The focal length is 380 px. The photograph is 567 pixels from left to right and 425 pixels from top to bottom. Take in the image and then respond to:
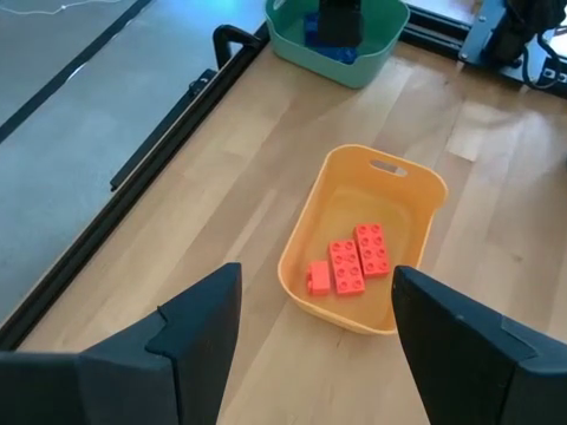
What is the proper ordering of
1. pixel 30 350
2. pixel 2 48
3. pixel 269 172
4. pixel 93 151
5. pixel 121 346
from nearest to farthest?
pixel 121 346 → pixel 30 350 → pixel 269 172 → pixel 93 151 → pixel 2 48

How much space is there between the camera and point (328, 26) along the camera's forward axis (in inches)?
20.23

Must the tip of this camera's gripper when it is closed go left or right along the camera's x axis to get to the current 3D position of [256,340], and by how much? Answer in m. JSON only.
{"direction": "left", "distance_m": 0.041}

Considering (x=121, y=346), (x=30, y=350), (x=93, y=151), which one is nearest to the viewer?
(x=121, y=346)

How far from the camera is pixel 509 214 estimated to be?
51.6 cm

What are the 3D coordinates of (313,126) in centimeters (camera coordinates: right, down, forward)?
(4.6, -13.0, 58.4)

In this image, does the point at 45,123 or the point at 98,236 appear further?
the point at 45,123

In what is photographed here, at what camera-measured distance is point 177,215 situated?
1.675 ft

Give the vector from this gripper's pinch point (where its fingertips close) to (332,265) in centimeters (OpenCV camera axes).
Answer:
(4.9, 4.3, 35.0)

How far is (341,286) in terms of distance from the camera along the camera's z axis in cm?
44.4

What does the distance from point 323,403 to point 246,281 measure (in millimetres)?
162

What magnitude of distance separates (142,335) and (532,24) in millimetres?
688

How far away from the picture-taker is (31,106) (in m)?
1.684

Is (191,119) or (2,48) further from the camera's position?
(2,48)

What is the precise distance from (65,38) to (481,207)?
213.2cm

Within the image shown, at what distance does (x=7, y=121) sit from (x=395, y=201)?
180.0cm

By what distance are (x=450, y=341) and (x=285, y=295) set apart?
0.395m

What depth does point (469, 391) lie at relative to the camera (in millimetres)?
68

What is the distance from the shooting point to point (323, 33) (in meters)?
0.517

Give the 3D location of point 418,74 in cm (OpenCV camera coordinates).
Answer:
(22.7, -23.1, 64.1)

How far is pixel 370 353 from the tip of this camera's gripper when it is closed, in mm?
361

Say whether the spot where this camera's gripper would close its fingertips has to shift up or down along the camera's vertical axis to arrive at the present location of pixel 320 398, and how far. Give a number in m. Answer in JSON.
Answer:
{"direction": "down", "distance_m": 0.180}

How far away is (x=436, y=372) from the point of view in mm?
80

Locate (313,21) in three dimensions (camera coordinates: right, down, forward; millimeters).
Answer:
(52, -332, 667)

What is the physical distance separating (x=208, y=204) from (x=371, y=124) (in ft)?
0.907

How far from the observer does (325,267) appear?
44.2 cm
